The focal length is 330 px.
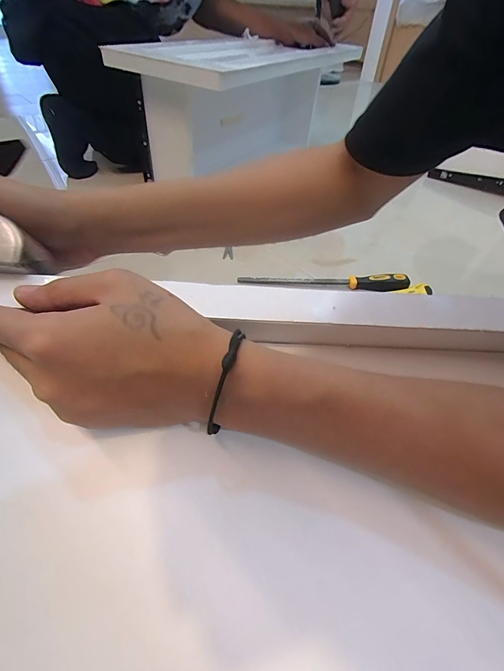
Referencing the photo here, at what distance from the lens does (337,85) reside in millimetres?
2095

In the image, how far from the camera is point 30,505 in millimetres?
174

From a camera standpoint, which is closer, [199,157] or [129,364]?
[129,364]

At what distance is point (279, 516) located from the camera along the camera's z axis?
0.580 ft

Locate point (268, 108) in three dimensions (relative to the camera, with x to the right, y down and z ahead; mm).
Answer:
(46, -641, 942)

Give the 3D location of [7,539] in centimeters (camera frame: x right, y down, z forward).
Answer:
(-12.4, 10.3, 16.9)

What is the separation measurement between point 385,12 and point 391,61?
261 mm

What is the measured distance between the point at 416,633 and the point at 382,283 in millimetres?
504

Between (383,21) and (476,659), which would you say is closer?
(476,659)

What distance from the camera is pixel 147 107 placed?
63.1 centimetres

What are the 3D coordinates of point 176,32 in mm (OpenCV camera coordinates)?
(-186, -749, 823)

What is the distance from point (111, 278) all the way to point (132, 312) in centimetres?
2.5

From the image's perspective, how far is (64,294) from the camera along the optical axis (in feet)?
0.56

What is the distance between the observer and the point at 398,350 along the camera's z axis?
220 mm

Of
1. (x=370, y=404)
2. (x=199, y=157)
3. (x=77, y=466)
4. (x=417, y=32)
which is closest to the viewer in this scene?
(x=370, y=404)

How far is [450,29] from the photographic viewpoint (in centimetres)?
20.5

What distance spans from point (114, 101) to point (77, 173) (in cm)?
33.4

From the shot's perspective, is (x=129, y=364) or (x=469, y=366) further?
(x=469, y=366)

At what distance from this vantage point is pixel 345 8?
0.80 meters

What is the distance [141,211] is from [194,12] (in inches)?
35.50

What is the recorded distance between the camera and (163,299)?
167 millimetres

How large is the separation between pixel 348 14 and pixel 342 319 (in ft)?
3.29

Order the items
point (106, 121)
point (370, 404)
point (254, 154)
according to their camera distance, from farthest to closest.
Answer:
point (254, 154), point (106, 121), point (370, 404)
